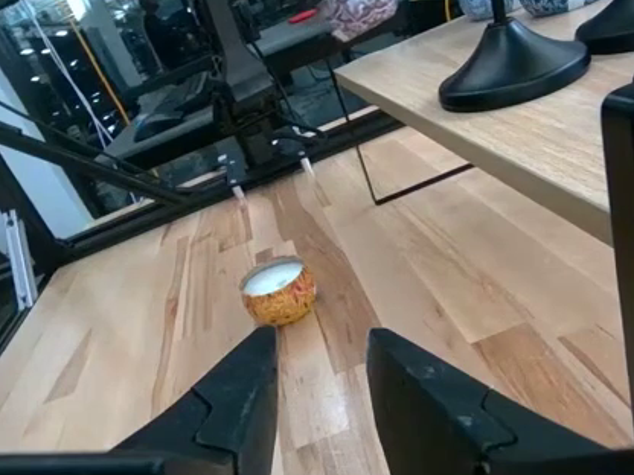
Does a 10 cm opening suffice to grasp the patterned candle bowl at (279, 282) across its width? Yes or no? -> yes
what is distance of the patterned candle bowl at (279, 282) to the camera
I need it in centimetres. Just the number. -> 40
